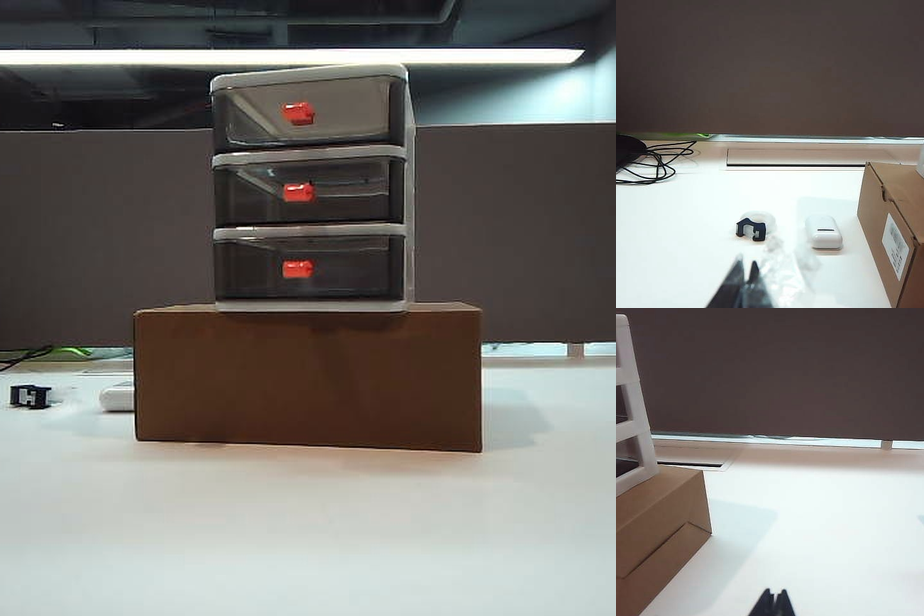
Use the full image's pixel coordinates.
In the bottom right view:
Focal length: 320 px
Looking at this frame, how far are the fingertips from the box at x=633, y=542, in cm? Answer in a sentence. Measured at the fingertips, my distance to the box at x=633, y=542 is 23.3cm.
